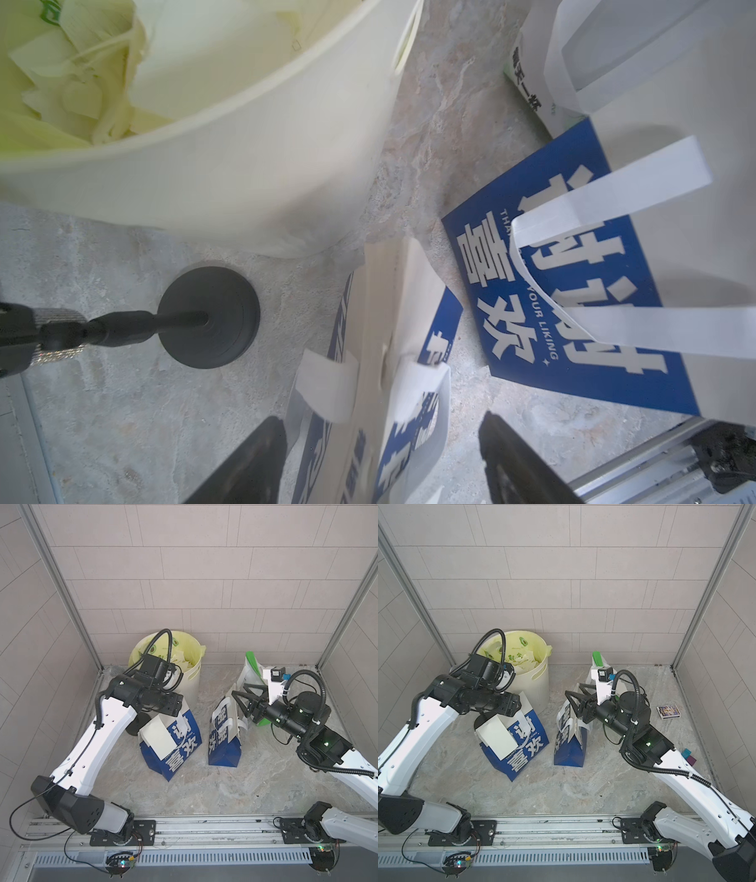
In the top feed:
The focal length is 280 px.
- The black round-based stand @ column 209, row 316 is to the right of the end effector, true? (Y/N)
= N
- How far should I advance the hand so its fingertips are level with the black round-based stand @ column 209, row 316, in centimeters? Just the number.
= 19.9
